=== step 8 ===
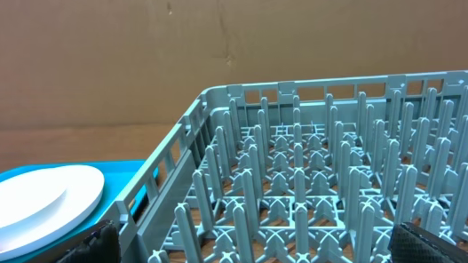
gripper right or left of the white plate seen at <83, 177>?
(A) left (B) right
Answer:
(B)
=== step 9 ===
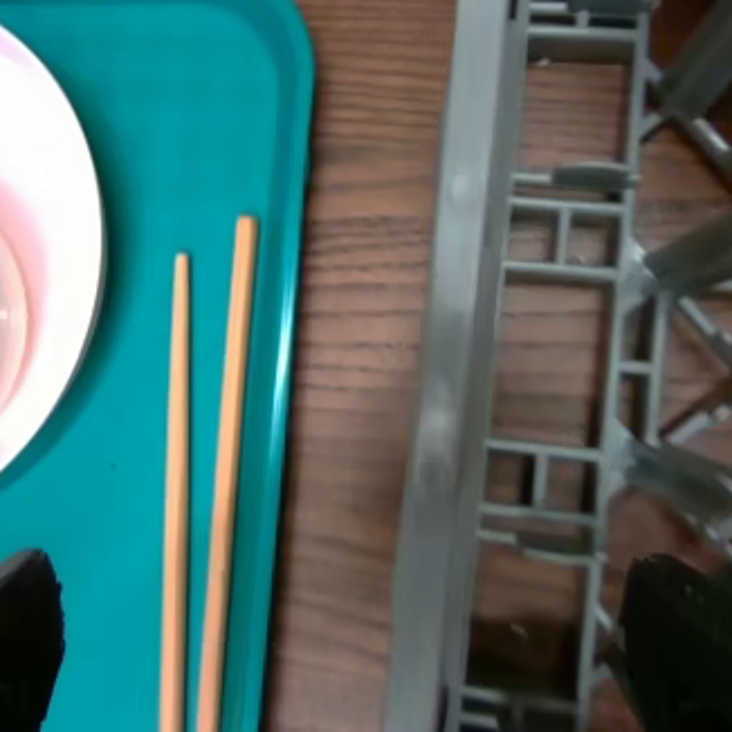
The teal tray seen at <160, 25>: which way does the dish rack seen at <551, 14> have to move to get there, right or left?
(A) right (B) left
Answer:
(B)
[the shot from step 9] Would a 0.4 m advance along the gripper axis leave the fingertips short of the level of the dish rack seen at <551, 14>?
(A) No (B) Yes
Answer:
(A)
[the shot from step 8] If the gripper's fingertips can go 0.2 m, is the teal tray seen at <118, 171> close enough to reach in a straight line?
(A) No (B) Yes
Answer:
(A)
